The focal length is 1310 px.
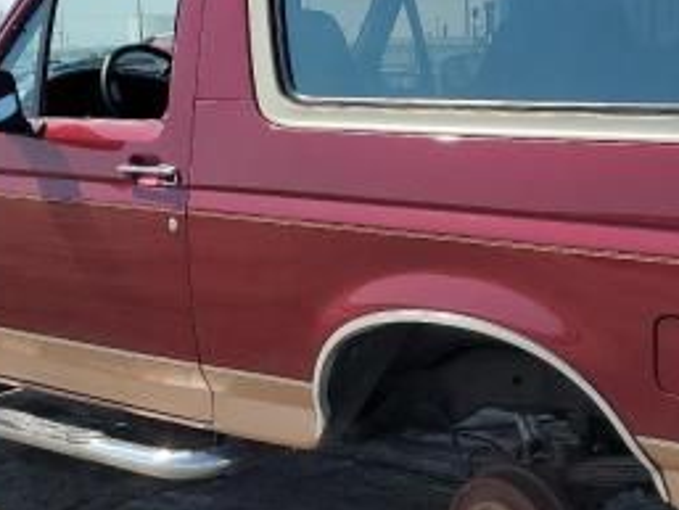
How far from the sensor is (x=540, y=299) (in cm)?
309

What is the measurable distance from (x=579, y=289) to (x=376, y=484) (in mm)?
2287

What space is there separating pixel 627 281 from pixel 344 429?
1157 mm

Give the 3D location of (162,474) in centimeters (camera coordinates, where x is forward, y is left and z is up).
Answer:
(401, 53, -66)

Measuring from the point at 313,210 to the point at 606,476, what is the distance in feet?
3.46

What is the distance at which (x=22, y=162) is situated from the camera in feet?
14.5

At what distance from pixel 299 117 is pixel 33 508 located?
7.09ft

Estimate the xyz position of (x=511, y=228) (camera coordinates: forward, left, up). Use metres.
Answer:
(3.13, -0.41, 0.06)

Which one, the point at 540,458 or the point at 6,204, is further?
the point at 6,204

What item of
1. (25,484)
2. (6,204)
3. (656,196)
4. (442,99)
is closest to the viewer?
(656,196)

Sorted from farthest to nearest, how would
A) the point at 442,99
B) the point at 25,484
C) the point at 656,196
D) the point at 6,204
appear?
the point at 25,484, the point at 6,204, the point at 442,99, the point at 656,196

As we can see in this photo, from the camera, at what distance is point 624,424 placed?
3010 mm

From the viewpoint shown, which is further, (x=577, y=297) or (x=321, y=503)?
(x=321, y=503)

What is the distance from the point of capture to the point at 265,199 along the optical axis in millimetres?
3680

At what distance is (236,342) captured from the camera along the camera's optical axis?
12.6 feet

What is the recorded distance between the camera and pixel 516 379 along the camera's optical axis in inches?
140

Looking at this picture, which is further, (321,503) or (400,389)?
(321,503)

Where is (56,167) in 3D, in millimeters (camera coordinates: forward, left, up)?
(4276, 890, 276)

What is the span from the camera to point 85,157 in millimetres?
4195

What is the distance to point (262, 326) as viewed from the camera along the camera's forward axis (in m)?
3.75

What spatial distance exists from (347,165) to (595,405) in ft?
3.01

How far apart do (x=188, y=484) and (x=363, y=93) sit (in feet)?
7.07

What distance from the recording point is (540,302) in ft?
10.1
